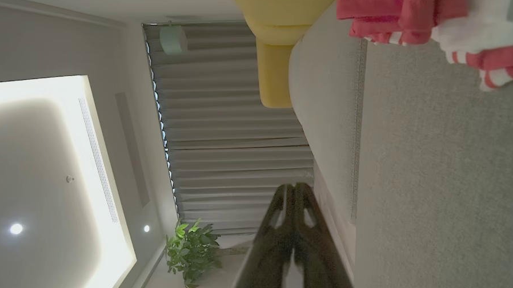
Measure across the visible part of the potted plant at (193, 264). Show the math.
Physical size ≈ 70.3 cm
Opposite edges: (190, 228), (195, 287)
Size in pixels = √((195 - 190)² + (287 - 228)²) = 59 px
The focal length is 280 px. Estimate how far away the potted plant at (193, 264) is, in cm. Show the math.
Depth = focal length · physical size / size in pixels = 280 · 70.3 / 59 = 333.6 cm
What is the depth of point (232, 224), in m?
4.20
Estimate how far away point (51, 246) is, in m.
2.23
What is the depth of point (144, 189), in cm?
368.9
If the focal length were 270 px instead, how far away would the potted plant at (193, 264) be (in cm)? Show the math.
Depth = focal length · physical size / size in pixels = 270 · 70.3 / 59 = 321.7 cm
